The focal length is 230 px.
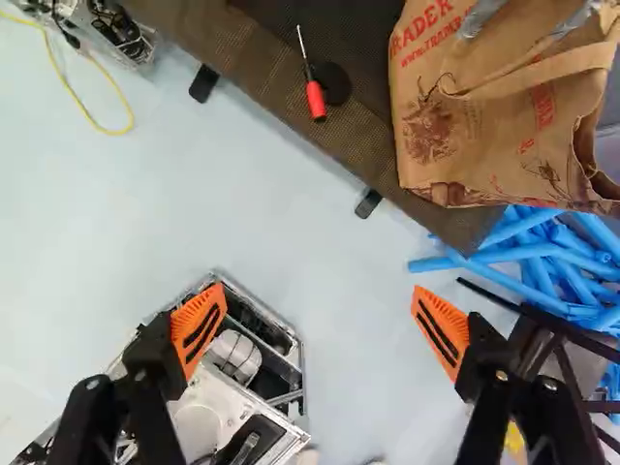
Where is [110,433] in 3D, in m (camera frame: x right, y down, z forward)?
(-0.094, 0.086, 0.100)

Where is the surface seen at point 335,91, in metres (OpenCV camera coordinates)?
(0.030, -0.283, 0.431)

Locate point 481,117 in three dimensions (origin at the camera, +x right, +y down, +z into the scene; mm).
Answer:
(232, -179, 326)

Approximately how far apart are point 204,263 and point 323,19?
3.289ft

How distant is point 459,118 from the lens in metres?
0.35

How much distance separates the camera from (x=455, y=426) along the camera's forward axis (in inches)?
55.56

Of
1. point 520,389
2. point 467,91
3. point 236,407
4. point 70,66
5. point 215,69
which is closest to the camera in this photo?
point 520,389

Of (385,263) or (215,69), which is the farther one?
(385,263)

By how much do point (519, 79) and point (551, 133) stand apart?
0.07 m

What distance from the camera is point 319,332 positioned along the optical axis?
1.21m

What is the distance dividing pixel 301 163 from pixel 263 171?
18.1cm

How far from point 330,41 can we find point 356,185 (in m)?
0.71

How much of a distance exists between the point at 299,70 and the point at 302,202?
0.68 m

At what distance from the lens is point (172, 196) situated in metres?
1.03

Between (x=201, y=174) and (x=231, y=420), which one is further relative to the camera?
(x=201, y=174)

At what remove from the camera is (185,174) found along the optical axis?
1.02 m

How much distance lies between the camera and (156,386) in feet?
0.33

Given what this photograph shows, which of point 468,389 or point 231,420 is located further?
point 231,420

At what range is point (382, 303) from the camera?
1223 mm

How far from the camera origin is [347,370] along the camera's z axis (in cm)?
125.8

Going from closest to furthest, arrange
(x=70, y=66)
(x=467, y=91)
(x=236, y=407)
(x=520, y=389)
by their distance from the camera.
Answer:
1. (x=520, y=389)
2. (x=467, y=91)
3. (x=236, y=407)
4. (x=70, y=66)

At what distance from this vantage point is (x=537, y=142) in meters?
0.21

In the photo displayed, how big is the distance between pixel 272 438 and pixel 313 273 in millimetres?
647
